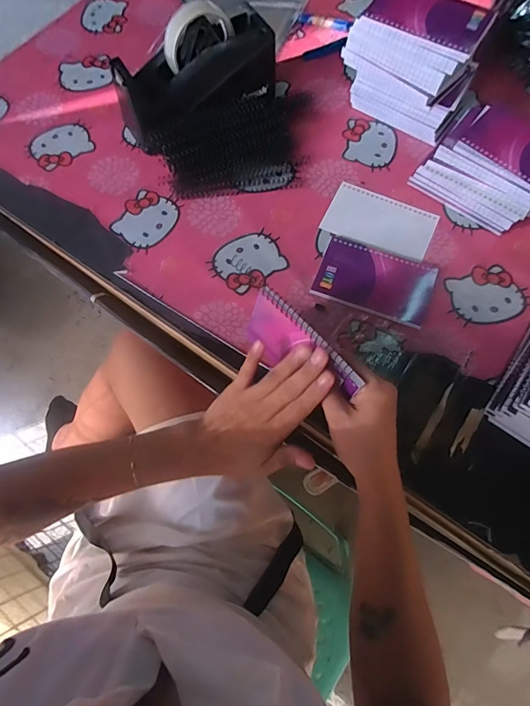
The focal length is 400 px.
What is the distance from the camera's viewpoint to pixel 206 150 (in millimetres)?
518

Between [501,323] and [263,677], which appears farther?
[501,323]

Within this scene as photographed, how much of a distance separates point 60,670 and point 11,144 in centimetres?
61.5

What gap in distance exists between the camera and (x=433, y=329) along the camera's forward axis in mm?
451

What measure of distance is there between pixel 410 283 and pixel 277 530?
0.35 metres

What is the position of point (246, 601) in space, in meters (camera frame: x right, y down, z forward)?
(-0.019, 0.265, 0.427)

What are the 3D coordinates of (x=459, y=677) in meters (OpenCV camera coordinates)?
(0.547, 0.914, 1.127)

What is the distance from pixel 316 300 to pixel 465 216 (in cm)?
22.4

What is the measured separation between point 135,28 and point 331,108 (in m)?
0.36

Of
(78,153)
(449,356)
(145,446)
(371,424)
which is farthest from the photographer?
(78,153)

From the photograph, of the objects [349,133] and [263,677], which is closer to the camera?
[263,677]

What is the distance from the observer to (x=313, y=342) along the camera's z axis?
14.31 inches

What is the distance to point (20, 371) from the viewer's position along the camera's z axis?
1378 millimetres

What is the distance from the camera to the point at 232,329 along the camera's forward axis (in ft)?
1.49

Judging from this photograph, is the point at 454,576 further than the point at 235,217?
Yes

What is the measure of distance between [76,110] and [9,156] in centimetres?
11.8

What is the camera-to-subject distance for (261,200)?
0.52 metres

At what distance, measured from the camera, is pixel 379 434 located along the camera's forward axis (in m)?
0.35

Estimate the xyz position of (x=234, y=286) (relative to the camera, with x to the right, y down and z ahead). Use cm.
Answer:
(-3.6, -7.8, 47.1)

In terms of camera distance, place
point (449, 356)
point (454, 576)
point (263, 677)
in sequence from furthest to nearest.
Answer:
point (454, 576) > point (449, 356) > point (263, 677)

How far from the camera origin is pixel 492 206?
18.94 inches

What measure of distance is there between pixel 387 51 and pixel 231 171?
0.756 feet

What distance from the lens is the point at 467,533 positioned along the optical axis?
1.283 feet
